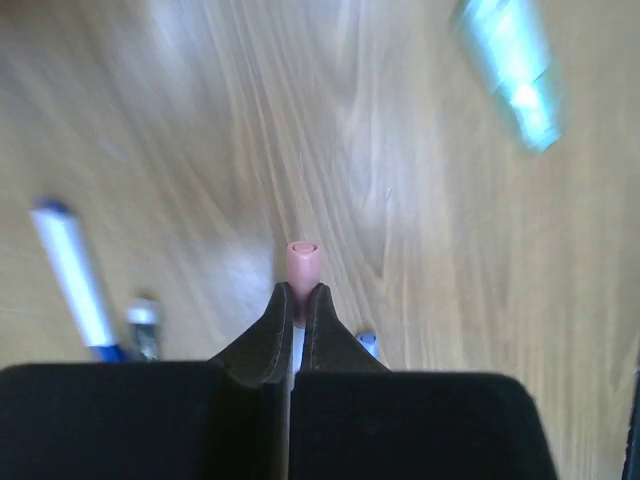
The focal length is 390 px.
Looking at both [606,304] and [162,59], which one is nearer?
[162,59]

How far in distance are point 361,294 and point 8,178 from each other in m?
0.167

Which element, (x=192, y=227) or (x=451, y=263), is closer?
(x=192, y=227)

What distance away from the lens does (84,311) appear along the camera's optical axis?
6.99 inches

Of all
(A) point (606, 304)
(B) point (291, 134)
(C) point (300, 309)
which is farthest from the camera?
(A) point (606, 304)

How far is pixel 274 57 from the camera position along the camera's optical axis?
0.162 meters

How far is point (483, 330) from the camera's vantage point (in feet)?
0.786

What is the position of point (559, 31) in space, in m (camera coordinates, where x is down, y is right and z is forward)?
(-0.100, 0.112, 0.182)

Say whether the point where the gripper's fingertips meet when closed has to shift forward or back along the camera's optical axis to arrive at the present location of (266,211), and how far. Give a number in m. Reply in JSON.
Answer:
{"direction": "forward", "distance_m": 0.035}

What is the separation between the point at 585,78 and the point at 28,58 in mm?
247

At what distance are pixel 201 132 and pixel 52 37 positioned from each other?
61 millimetres

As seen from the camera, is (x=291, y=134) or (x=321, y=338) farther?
(x=291, y=134)

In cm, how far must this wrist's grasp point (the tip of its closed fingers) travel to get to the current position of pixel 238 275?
5.6

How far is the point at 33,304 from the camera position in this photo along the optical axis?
177mm

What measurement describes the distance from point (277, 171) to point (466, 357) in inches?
6.54

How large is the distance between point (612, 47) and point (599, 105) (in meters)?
0.027

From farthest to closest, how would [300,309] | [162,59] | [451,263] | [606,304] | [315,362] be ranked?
[606,304], [451,263], [162,59], [300,309], [315,362]

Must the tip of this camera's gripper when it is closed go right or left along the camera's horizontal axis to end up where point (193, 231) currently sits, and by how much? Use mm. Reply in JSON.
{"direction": "left", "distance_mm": 53}

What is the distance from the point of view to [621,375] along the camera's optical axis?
285 millimetres

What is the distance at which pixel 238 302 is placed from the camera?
19.8 centimetres

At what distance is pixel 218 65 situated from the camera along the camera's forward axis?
158 mm

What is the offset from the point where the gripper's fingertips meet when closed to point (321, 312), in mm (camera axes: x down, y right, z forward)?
(1, 6, -36)

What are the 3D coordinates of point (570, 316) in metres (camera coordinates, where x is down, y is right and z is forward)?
(0.047, 0.161, 0.252)

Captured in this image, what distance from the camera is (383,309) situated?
0.218 m

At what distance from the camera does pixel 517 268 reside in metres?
0.228

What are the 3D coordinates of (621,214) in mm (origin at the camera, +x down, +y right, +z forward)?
(-18, 178, 230)

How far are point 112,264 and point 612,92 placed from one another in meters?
0.262
